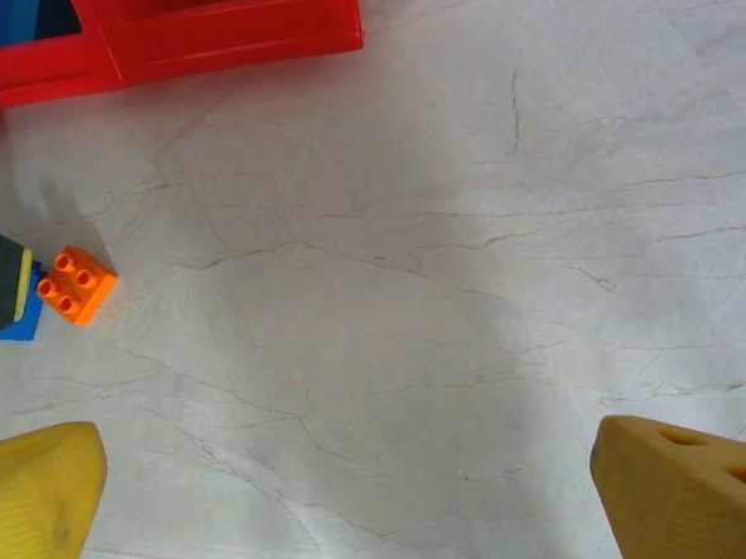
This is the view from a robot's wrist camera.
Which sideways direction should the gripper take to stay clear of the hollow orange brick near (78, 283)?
right
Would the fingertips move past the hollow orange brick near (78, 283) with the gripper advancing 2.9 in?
no
